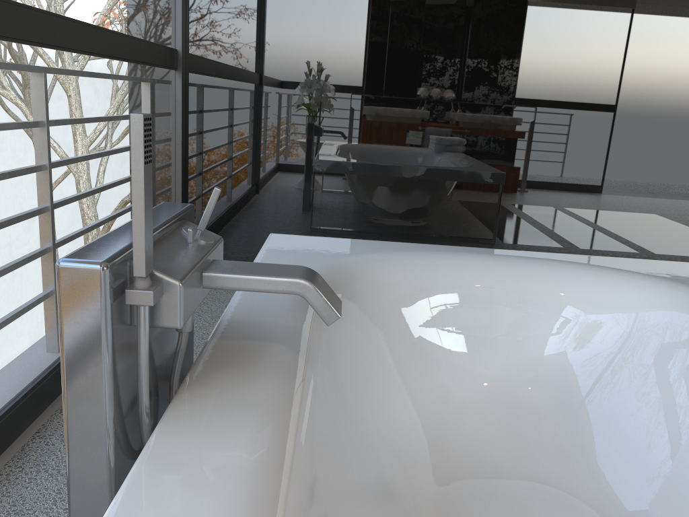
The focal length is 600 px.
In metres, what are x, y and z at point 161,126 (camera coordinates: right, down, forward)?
(-1.68, -1.16, 5.49)

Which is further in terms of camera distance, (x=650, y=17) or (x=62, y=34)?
(x=650, y=17)

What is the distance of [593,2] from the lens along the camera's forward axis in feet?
8.99

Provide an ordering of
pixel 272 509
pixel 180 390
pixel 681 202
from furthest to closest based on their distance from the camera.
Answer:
pixel 681 202 > pixel 180 390 > pixel 272 509

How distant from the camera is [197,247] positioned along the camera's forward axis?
2.94ft

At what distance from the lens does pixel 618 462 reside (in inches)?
57.0

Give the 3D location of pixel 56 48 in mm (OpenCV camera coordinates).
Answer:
(-783, -554, 1625)

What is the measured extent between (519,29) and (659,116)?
2.64 ft

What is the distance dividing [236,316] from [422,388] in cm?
66

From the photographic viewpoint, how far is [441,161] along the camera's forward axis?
2922 millimetres

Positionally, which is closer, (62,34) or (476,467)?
(476,467)

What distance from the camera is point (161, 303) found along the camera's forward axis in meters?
0.76

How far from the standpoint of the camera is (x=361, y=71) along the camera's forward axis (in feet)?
9.25

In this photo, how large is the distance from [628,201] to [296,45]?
1.80 m

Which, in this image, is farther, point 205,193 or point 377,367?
point 205,193

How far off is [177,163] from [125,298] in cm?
228

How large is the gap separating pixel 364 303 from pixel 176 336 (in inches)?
24.8

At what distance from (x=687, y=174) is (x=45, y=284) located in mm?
3835

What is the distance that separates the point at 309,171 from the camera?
294 centimetres

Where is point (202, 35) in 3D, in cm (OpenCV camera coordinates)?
(-66, -101, 279)

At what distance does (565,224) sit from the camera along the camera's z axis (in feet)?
9.83

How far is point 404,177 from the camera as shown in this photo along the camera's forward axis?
2.94m

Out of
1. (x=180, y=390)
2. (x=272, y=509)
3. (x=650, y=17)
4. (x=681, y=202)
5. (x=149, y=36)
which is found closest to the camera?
(x=272, y=509)
